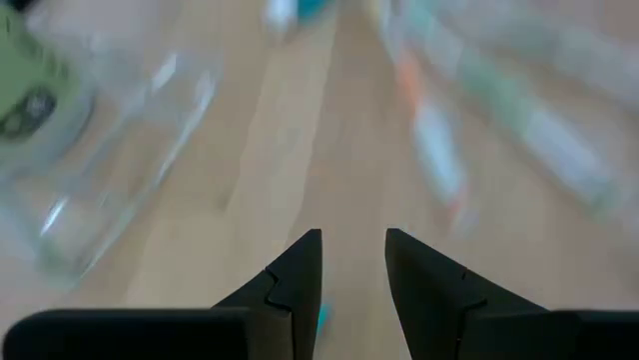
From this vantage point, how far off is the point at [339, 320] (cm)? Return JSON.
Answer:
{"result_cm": 16.9}
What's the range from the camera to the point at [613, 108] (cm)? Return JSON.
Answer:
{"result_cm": 19.1}
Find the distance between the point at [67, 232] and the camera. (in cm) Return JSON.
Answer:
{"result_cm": 21.2}
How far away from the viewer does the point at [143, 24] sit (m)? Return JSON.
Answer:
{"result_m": 0.279}
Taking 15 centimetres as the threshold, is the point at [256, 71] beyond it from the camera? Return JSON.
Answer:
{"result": true}
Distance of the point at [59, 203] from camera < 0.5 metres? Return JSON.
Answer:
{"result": true}
